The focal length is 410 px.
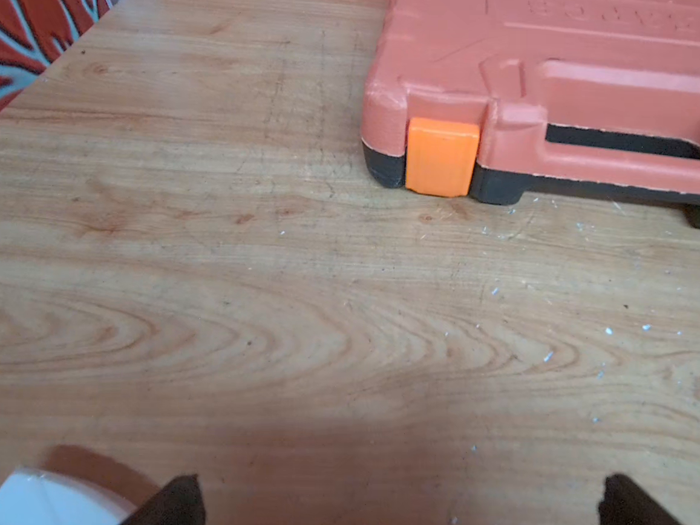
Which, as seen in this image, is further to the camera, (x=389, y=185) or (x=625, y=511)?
(x=389, y=185)

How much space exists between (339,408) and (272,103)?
20.9 cm

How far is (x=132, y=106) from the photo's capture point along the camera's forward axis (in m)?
0.296

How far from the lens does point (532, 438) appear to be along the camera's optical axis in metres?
0.150

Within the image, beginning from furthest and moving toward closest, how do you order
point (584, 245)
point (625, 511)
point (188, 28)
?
1. point (188, 28)
2. point (584, 245)
3. point (625, 511)

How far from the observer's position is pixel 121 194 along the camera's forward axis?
0.803 feet

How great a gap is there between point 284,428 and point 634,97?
0.729ft

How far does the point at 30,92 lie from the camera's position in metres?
0.311

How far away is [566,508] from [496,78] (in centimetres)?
17.7

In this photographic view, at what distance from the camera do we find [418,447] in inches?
6.01

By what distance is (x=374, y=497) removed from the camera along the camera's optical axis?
0.473 ft

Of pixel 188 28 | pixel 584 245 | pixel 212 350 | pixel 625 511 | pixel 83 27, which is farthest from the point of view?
pixel 83 27

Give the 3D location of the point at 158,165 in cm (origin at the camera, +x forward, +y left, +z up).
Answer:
(25.8, 11.2, 5.4)

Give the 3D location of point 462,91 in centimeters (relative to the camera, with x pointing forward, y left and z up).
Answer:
(18.7, -5.4, 7.6)

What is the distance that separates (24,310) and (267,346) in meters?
0.113

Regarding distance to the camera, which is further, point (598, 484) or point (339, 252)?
point (339, 252)

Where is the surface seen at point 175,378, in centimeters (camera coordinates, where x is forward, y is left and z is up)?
(17.7, 7.0, -4.5)

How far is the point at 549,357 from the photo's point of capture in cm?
16.9

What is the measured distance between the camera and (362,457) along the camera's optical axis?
0.152 meters

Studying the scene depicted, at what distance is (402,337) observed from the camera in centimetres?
18.0

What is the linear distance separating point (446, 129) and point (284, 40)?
21.5cm

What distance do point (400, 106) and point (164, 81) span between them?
206 mm
